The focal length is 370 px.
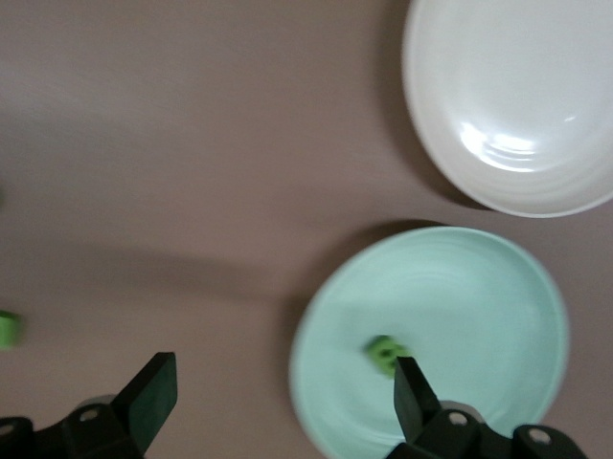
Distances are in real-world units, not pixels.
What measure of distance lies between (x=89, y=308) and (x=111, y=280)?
2.4 cm

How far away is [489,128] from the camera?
0.250m

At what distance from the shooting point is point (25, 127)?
21.8cm

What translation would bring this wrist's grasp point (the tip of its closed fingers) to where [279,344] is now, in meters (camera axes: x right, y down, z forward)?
(-0.011, 0.016, 0.097)

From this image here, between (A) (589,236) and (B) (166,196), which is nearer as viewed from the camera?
(B) (166,196)

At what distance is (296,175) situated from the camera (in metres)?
0.243

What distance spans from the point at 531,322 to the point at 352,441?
6.20 inches

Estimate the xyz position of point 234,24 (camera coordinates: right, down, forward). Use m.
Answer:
(-0.045, -0.126, 0.222)

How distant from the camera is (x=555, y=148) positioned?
0.257 metres

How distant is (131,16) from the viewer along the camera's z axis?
0.214m

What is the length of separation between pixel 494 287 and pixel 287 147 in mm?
174

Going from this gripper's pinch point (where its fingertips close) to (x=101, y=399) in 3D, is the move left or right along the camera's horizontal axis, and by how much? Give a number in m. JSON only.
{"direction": "left", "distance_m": 0.057}

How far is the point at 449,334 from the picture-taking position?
0.271 metres

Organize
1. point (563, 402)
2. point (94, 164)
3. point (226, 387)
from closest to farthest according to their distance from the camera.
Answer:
1. point (94, 164)
2. point (226, 387)
3. point (563, 402)

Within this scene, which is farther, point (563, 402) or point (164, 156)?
point (563, 402)

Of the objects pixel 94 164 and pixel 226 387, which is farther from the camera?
pixel 226 387

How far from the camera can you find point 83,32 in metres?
0.213

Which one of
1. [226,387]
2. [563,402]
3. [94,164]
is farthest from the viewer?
[563,402]

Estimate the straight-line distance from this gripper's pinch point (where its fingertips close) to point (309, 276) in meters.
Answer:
0.097

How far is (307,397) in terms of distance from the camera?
0.867 feet

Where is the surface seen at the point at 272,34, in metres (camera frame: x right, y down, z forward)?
(-0.023, -0.122, 0.226)

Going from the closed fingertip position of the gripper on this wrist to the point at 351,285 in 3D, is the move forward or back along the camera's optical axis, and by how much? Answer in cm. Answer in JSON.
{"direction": "forward", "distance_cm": 9.0}

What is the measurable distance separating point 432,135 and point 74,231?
0.237 metres

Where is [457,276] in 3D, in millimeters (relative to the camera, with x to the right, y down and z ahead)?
(104, 30, 260)

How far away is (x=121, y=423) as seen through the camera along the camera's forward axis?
4.38 inches

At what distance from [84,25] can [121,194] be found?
9.8 cm

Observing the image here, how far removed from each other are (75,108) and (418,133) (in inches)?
8.43
